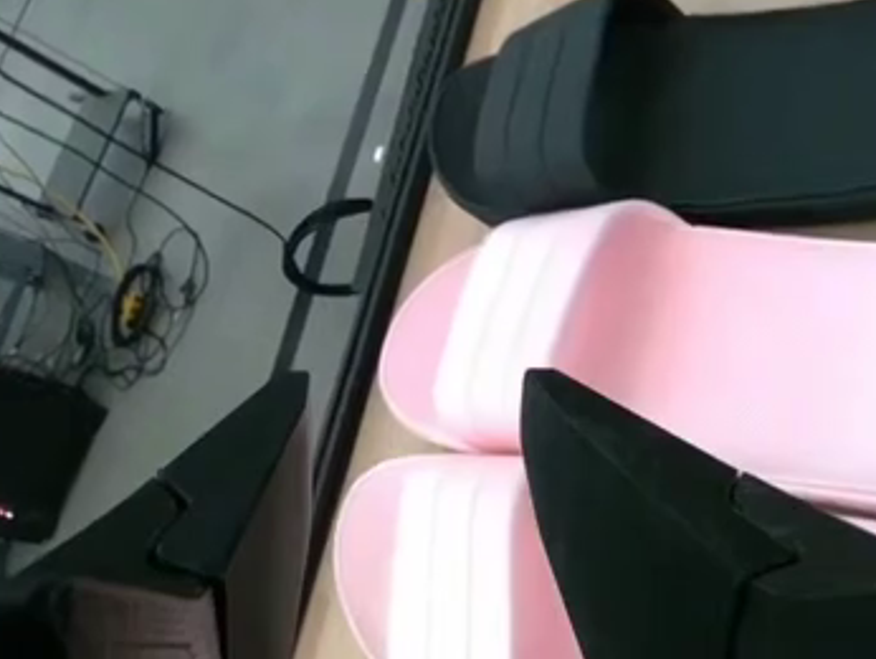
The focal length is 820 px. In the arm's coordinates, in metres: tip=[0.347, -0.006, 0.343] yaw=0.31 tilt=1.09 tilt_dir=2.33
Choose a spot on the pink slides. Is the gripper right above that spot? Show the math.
Pink slides: at (732, 361)
Going straight down, the gripper lands at: (786, 591)
Error right in the picture ≈ 0.002 m
Error up in the picture ≈ 0.071 m
Picture right, in the arm's axes = (cos(yaw), sin(yaw)) = (cos(0.31), sin(0.31)) = (0.952, 0.305)
Picture up, in the arm's axes = (-sin(yaw), cos(yaw)) = (-0.305, 0.952)
Move = error right · picture right + error up · picture up = 0.002 · (0.952, 0.305) + 0.071 · (-0.305, 0.952) = (-0.020, 0.068) m
Goal = tip + move = (0.347, -0.006) + (-0.020, 0.068) = (0.327, 0.062) m
Length of the move = √((-0.020)² + 0.068²) = 0.071 m
Lined up (within 0.02 m)? 0.071 ≥ 0.02, so no
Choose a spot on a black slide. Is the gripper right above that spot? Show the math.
Black slide: at (758, 95)
Going straight down, the gripper lands at: (786, 591)
Error right in the picture ≈ 0.035 m (as if seen from straight overhead; perspective puts the point's pixel left of the landing spot)
Error up in the picture ≈ 0.168 m
Picture right, in the arm's axes = (cos(yaw), sin(yaw)) = (cos(0.31), sin(0.31)) = (0.952, 0.305)
Picture up, in the arm's axes = (-sin(yaw), cos(yaw)) = (-0.305, 0.952)
Move = error right · picture right + error up · picture up = 0.035 · (0.952, 0.305) + 0.168 · (-0.305, 0.952) = (-0.018, 0.171) m
Goal = tip + move = (0.347, -0.006) + (-0.018, 0.171) = (0.329, 0.165) m
Length of the move = √((-0.018)² + 0.171²) = 0.172 m
Lined up (within 0.02 m)? 0.172 ≥ 0.02, so no
